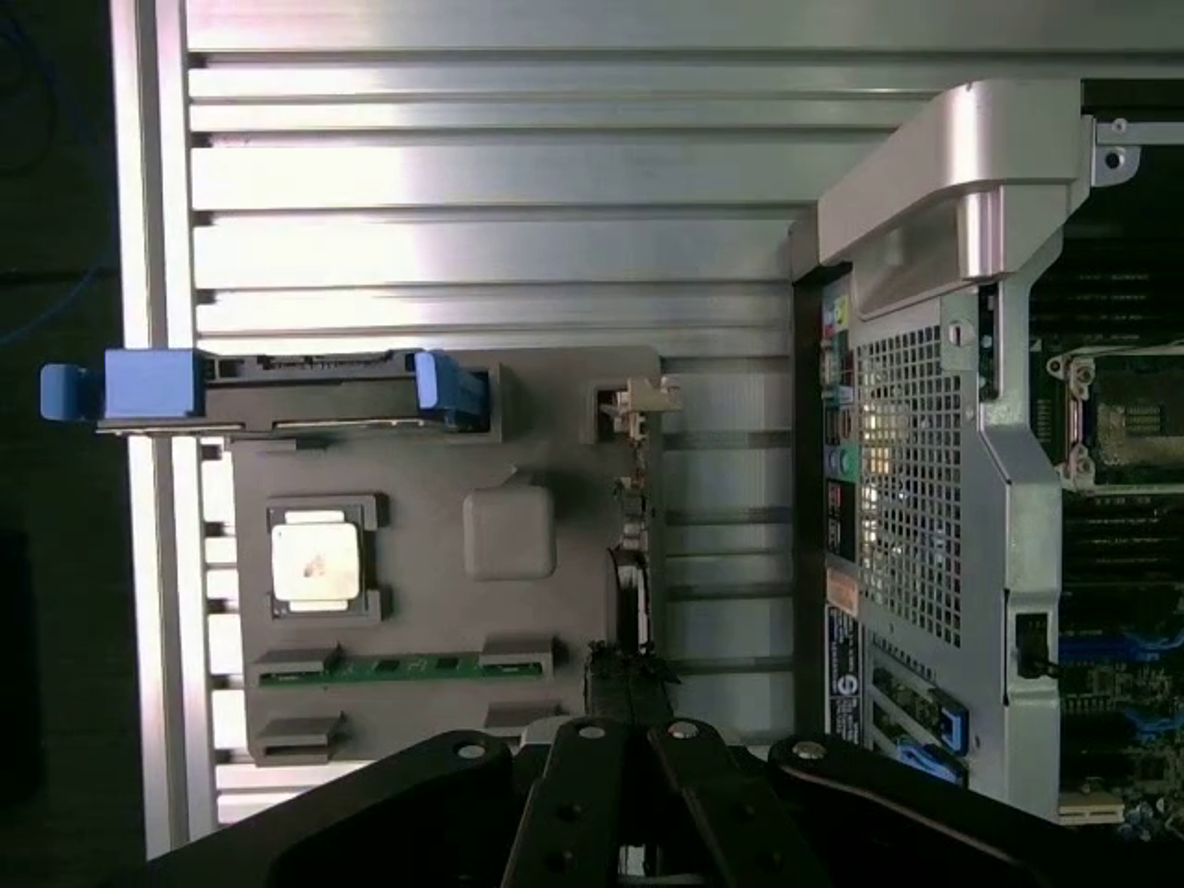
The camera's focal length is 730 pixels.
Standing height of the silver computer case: 16.9 cm.
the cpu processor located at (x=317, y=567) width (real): 4.1 cm.
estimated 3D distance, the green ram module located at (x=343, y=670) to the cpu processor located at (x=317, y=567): 5.2 cm.
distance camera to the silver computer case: 25.0 cm.
